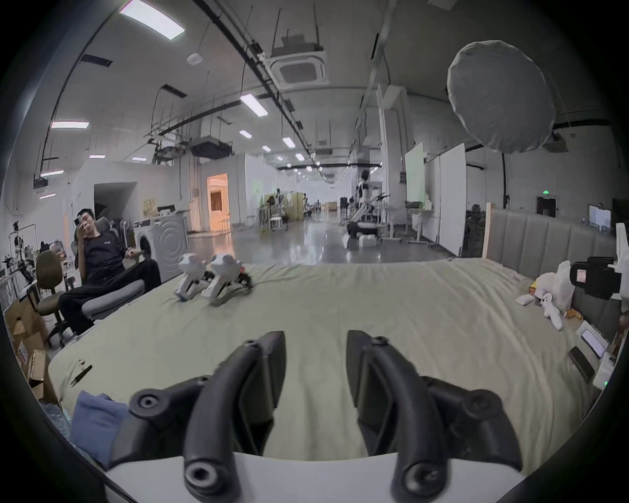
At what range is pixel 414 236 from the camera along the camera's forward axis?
4.101 meters

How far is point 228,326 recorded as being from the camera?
0.497 m

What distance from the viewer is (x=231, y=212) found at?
6580 millimetres

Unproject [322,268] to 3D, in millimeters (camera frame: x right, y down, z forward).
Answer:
(41, 87, 963)

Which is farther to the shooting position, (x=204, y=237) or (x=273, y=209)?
(x=273, y=209)

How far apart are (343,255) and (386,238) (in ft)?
4.196

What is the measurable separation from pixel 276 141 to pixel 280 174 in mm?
1501

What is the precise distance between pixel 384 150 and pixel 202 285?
6.349 metres

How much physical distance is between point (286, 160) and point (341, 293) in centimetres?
774.6

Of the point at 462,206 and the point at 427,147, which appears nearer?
the point at 462,206

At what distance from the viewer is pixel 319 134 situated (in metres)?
7.068

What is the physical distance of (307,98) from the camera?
507.0 cm

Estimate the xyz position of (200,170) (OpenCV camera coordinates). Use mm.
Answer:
(-4729, -3345, 6234)

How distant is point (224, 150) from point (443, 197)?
714.6 centimetres

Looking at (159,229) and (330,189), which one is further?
(330,189)

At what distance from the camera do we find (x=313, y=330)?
0.482 meters

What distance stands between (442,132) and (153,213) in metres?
8.541

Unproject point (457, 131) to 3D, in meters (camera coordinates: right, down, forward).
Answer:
(5.497, -4.628, 4.717)

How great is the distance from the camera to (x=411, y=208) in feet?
11.246

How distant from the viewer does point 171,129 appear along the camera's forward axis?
150.27 inches

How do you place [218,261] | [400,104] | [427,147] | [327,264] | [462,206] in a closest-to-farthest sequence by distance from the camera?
[218,261] → [327,264] → [462,206] → [400,104] → [427,147]

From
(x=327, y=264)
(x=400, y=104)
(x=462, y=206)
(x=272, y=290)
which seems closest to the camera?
(x=272, y=290)

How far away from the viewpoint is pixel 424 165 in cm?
312.5
